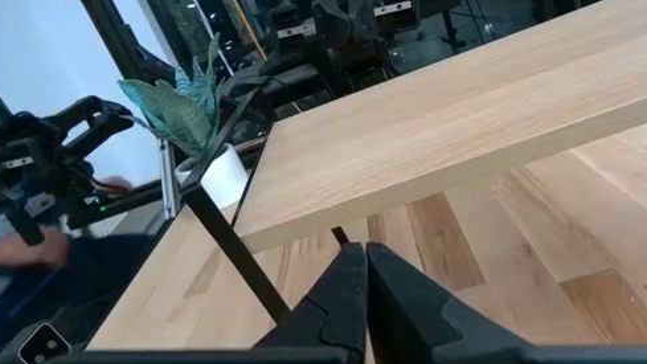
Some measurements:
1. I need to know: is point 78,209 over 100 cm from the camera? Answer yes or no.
no
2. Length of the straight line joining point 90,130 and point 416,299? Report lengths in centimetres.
It's about 86.0 cm.
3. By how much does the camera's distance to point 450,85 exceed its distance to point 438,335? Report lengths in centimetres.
Around 23.2 cm deeper.
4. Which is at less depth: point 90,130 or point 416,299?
I'd say point 416,299.
